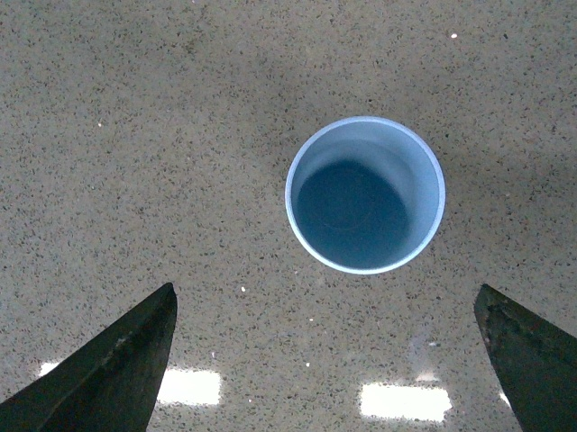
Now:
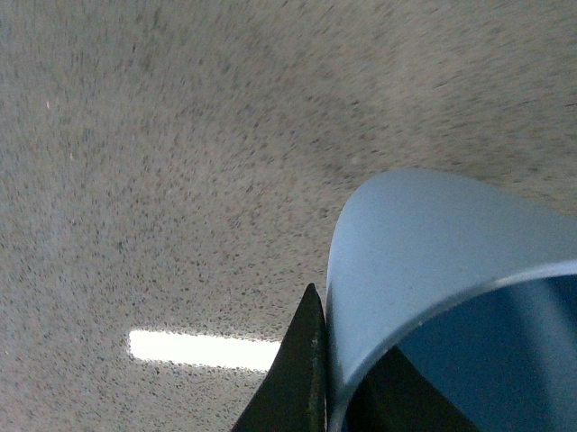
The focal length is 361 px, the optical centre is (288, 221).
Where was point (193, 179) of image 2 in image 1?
[224, 152]
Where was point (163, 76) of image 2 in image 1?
[204, 60]
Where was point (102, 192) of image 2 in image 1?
[130, 158]
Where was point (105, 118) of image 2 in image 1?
[143, 91]
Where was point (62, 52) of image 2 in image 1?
[105, 29]
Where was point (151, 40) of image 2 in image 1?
[195, 30]
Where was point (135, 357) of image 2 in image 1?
hidden
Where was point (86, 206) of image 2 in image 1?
[111, 171]
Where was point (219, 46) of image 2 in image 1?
[258, 42]
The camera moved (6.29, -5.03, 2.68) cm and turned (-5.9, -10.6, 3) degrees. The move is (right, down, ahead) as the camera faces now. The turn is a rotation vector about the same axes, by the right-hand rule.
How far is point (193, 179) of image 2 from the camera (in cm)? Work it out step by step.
In image 1: (224, 152)
Lens distortion: small
Without the rotation = (224, 152) rotated by (5.9, 10.6, -3) degrees = (286, 116)
Disparity in x = 286 - 193 = 93 px
Pixels from centre = 286 - 288 = -2 px
Depth = (focal length × move right - pixels from centre × move ahead) / disparity = (361 × 6.29 - (-2) × 2.68) / 93 = (2270.69 - (-5.36)) / 93 = 2276.05 / 93 = 24.5 cm
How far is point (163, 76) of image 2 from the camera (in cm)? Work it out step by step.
In image 1: (204, 60)
Lens distortion: small
Without the rotation = (204, 60) rotated by (5.9, 10.6, -3) degrees = (260, 22)
Disparity in x = 260 - 163 = 97 px
Pixels from centre = 260 - 288 = -28 px
Depth = (focal length × move right - pixels from centre × move ahead) / disparity = (361 × 6.29 - (-28) × 2.68) / 97 = (2270.69 - (-75.04)) / 97 = 2345.73 / 97 = 24.2 cm
